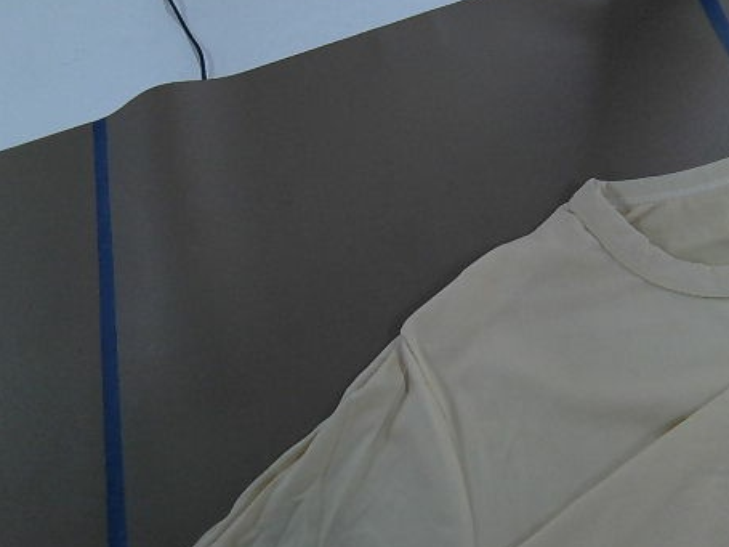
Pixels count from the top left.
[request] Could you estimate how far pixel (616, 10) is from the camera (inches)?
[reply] roughly 18.1 in
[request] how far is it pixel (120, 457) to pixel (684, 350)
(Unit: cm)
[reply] roughly 29.3 cm
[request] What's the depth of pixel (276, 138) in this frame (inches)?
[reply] roughly 18.7 in
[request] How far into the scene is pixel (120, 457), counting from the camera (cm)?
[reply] roughly 39.5 cm
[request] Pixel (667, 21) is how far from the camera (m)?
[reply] roughly 0.448 m
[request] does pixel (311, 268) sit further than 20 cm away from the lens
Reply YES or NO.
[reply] YES
